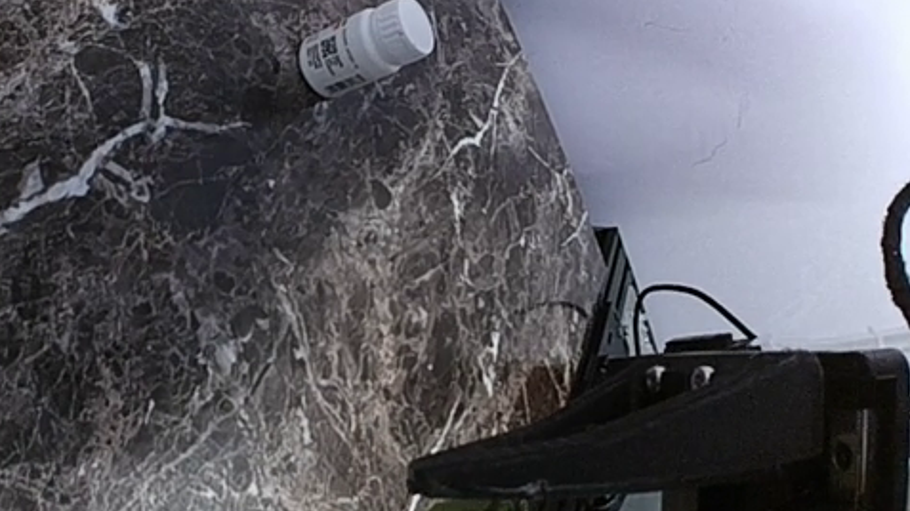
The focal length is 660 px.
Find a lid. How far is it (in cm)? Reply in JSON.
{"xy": [401, 25], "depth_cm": 27.0}
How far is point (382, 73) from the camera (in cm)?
29.1
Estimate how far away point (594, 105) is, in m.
0.625
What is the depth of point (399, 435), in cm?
31.6
